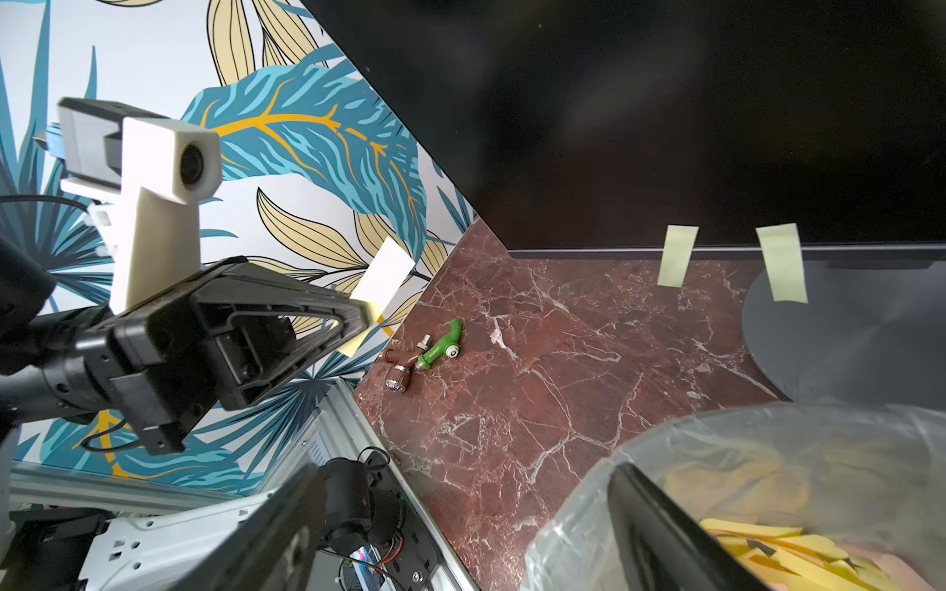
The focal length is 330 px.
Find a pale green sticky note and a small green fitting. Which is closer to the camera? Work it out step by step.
Pale green sticky note: pixel (681, 235), depth ≈ 25.5 cm
Small green fitting: pixel (448, 345), depth ≈ 57.4 cm
Compare the depths: 25.5 < 57.4
Closer: pale green sticky note
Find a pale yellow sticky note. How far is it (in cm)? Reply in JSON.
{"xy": [780, 243], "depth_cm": 22.6}
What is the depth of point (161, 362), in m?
0.144
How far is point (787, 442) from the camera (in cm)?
12.7
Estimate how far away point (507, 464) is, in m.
0.444
